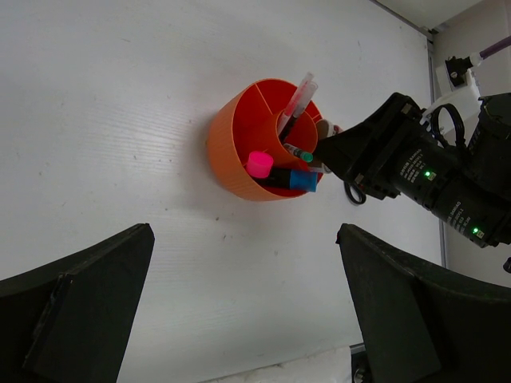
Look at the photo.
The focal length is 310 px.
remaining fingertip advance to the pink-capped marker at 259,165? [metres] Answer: Roughly 0.14 m ahead of the tips.
